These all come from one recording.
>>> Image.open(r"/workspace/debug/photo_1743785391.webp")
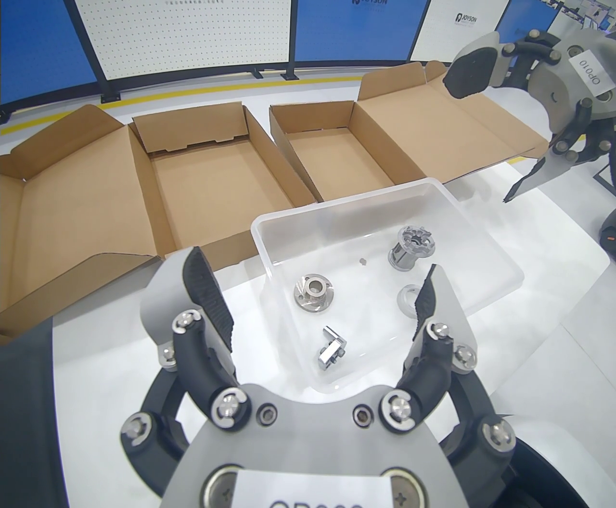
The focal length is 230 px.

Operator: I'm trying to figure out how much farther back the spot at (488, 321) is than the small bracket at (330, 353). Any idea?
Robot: Just about 6 cm.
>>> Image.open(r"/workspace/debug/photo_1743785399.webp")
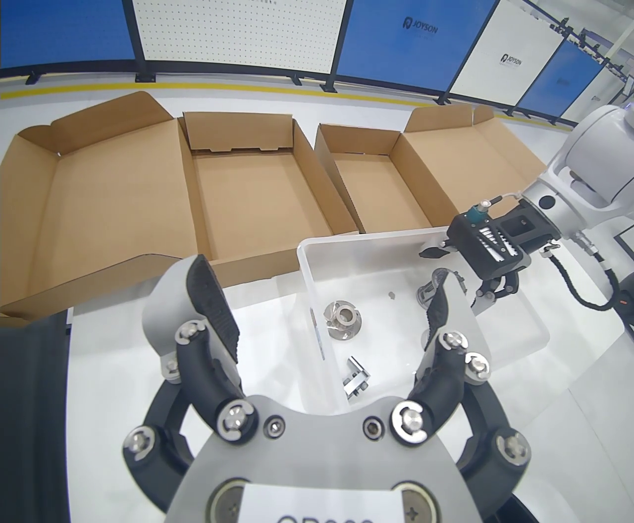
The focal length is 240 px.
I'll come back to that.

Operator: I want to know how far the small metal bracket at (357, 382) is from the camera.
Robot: It's 29 cm away.
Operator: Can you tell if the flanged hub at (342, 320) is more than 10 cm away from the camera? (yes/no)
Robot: Yes
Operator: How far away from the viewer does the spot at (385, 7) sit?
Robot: 148 cm from the camera.
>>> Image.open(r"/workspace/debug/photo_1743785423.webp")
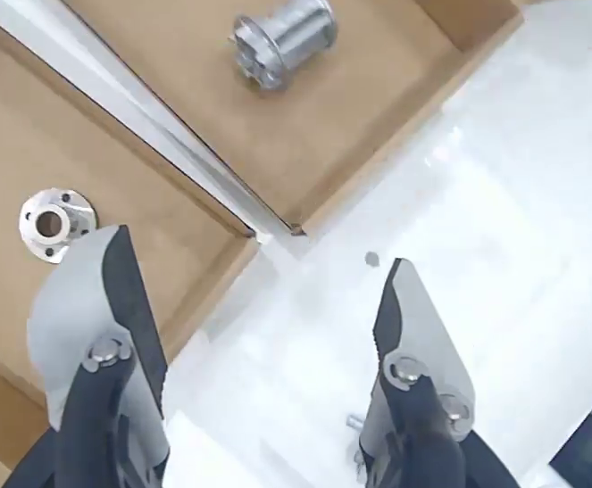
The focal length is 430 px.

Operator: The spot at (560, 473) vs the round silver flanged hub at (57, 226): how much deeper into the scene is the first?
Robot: The spot at (560, 473) is 37 cm farther back.
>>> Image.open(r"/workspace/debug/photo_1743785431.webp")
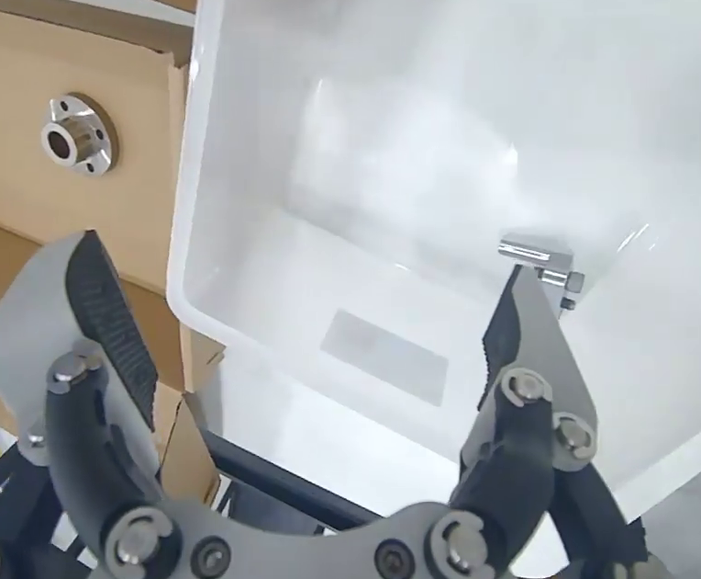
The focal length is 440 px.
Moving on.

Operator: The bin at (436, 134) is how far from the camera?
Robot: Depth: 21 cm.
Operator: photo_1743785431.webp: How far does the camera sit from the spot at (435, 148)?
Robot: Its depth is about 21 cm.
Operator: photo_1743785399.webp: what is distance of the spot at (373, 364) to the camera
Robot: Roughly 32 cm.
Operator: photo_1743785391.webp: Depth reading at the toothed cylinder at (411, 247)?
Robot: Somewhere near 34 cm.
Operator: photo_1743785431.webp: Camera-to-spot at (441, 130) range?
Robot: Estimated at 21 cm.
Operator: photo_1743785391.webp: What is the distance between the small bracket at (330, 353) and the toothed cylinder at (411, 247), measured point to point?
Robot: Estimated: 19 cm.
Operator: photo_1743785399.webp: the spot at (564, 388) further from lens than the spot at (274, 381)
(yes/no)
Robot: Yes
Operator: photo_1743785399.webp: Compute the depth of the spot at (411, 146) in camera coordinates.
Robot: Maybe 52 cm.
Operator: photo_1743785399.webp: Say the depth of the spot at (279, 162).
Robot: 49 cm from the camera.
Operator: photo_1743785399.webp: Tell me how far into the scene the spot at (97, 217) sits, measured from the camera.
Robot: Its depth is about 31 cm.
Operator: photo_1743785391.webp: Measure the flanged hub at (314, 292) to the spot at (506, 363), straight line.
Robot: That's roughly 29 cm.
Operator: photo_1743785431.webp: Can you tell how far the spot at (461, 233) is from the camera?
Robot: The spot at (461, 233) sits about 24 cm away.
